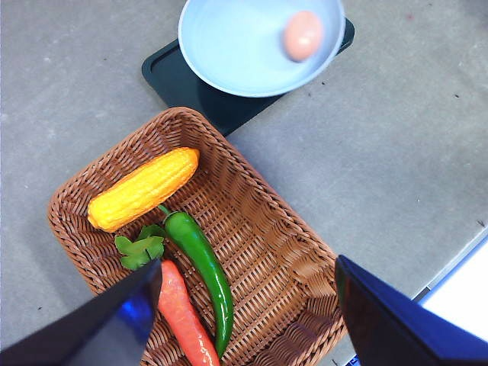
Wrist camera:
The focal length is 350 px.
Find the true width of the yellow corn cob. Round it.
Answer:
5 cm.
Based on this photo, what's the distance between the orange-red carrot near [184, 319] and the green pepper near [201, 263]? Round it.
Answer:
6 cm.
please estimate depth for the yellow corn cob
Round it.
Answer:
37 cm.
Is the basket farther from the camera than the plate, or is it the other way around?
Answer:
The plate.
